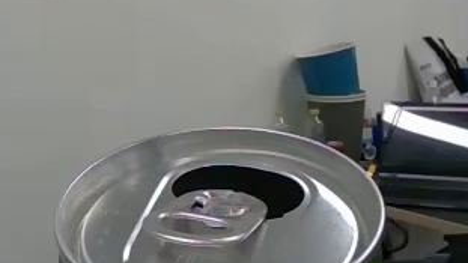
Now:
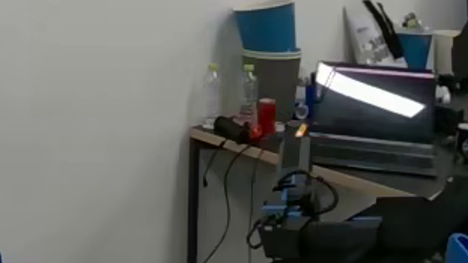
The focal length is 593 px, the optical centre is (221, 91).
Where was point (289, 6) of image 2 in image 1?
[350, 50]
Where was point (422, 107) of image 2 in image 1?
out of view
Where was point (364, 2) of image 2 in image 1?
[425, 39]
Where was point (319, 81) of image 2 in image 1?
[386, 120]
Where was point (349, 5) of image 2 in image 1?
[410, 42]
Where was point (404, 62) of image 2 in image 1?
out of view
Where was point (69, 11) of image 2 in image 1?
[143, 69]
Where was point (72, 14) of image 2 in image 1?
[145, 71]
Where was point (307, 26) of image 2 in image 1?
[370, 67]
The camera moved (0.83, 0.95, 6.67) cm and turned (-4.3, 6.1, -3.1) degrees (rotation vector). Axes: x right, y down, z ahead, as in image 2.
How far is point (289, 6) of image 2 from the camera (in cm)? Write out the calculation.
Same point in image 1: (350, 50)
Lens distortion: small
With the camera's turn undone = (350, 50) rotated by (4.3, -6.1, 3.1) degrees = (289, 11)
Disparity in y = 11 - 6 = 5 px, too small to triangulate
Estimated depth ≈ 185.1 cm
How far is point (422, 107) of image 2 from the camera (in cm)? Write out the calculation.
Same point in image 1: out of view, so can't triangulate
Estimated depth ≈ 172.7 cm
